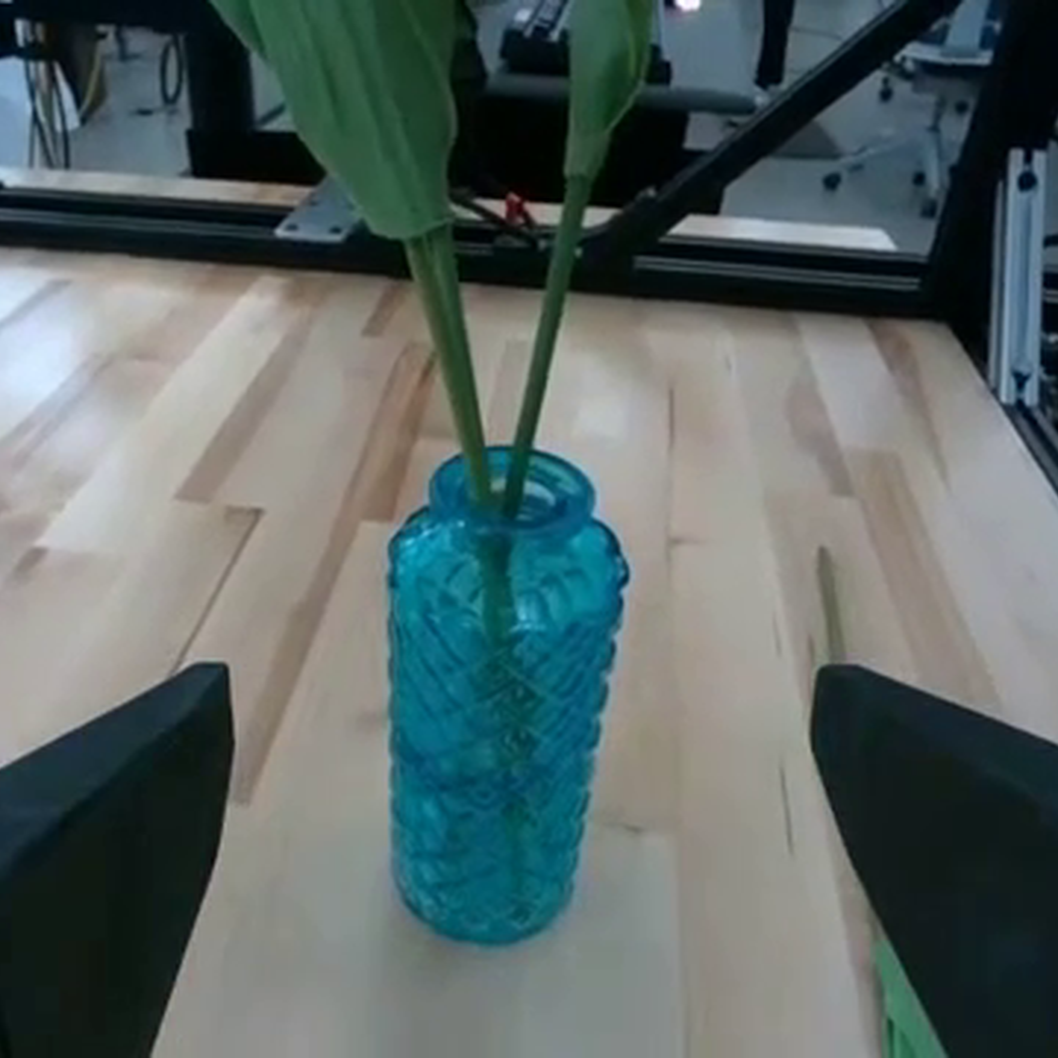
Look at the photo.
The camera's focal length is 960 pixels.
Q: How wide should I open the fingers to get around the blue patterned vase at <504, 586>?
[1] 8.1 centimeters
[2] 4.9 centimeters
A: 2
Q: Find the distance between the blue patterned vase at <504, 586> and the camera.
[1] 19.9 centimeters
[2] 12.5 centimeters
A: 1
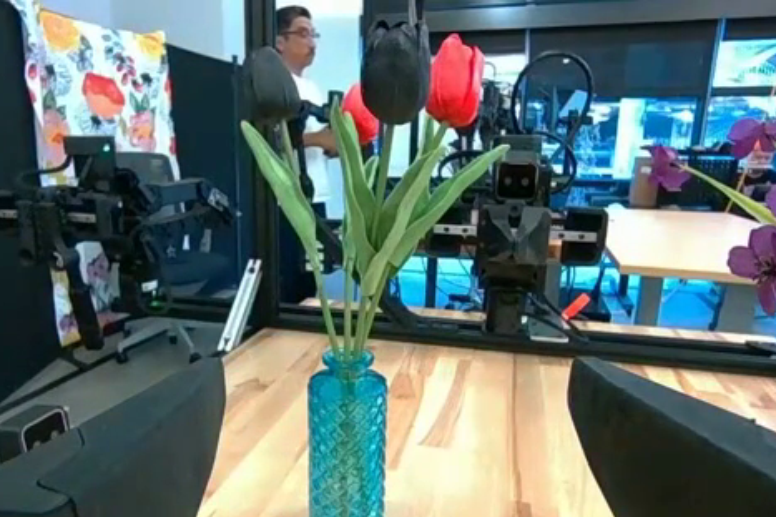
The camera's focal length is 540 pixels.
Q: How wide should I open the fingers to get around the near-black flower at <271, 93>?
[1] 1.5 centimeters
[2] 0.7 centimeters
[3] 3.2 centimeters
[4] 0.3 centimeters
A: 3
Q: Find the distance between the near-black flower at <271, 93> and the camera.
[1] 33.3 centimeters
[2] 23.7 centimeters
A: 1
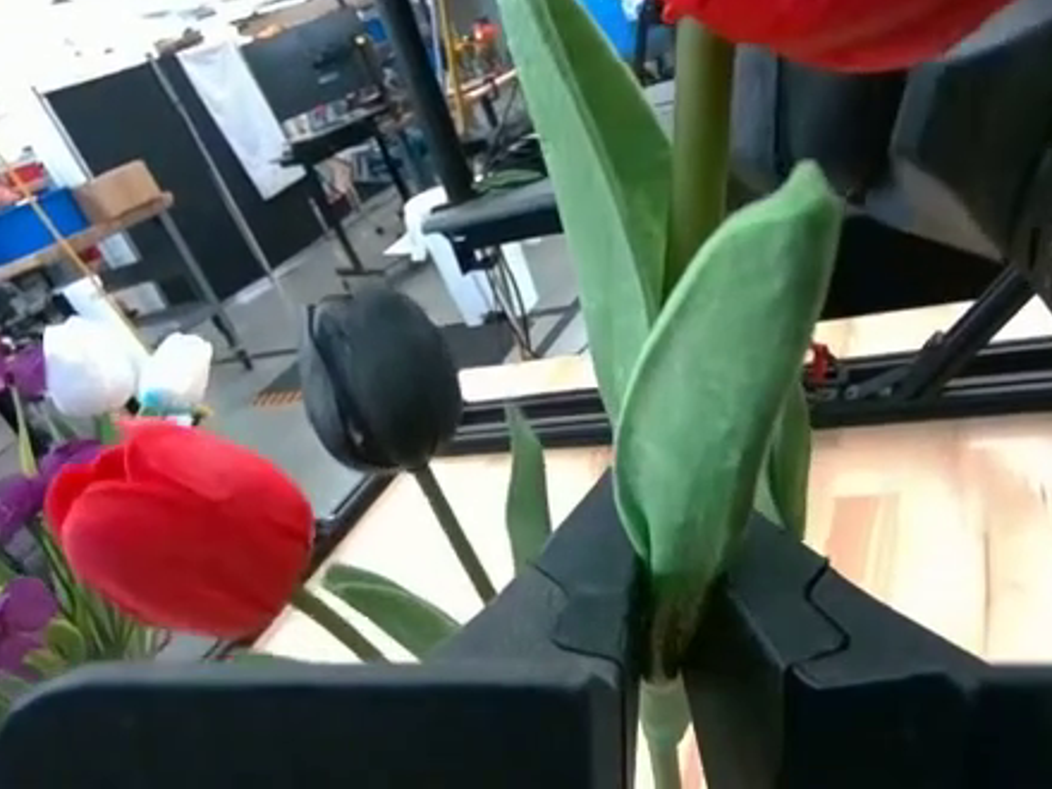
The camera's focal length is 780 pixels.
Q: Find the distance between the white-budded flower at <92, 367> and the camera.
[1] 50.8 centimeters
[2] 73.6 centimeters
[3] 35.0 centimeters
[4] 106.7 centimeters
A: 3
